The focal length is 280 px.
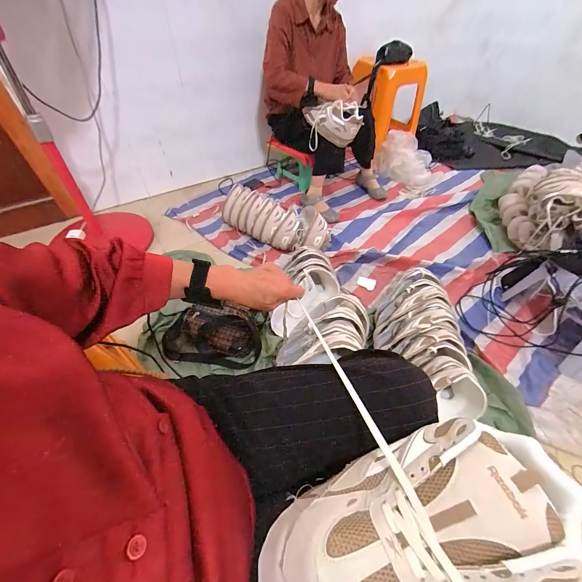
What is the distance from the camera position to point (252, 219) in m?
1.190

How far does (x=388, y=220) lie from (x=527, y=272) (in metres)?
0.586

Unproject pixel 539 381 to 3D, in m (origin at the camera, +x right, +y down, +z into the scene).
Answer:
(0.754, 0.276, 0.851)

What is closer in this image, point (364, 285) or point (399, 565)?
point (399, 565)

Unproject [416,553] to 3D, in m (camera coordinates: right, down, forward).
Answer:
(0.105, 0.220, 0.235)

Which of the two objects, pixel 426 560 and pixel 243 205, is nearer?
pixel 426 560

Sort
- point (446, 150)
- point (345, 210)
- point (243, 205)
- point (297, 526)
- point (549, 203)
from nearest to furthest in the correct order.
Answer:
point (297, 526) < point (549, 203) < point (243, 205) < point (345, 210) < point (446, 150)

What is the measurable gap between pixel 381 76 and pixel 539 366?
1.477 meters

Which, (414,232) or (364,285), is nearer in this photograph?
(364,285)

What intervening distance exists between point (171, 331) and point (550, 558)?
921mm

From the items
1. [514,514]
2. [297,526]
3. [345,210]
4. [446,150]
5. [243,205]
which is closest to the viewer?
[514,514]

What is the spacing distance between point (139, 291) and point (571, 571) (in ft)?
1.675

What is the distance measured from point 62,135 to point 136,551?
5.364ft

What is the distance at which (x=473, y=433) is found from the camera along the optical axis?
26.8 centimetres

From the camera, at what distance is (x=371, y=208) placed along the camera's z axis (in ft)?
4.793

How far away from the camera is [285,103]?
1346 mm

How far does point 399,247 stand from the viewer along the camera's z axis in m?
1.203

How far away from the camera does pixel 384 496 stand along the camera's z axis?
26.6 centimetres

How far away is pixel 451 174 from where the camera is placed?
1686 millimetres

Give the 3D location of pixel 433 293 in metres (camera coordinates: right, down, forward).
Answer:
(0.418, 0.009, 0.824)

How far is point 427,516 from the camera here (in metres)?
0.245

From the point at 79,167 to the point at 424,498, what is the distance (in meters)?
1.758

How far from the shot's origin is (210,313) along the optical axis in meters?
0.882
